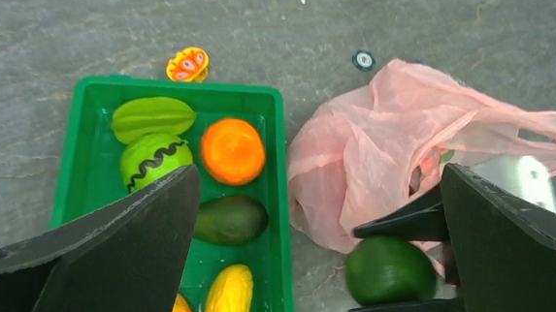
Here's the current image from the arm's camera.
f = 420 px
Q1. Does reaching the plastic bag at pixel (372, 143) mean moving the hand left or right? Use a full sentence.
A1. Measured against the claw, the plastic bag at pixel (372, 143) lies right.

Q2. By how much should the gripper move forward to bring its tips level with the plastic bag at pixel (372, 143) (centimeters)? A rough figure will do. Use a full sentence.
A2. The plastic bag at pixel (372, 143) lies ahead of the gripper tips, along the gripper axis, by 20 cm.

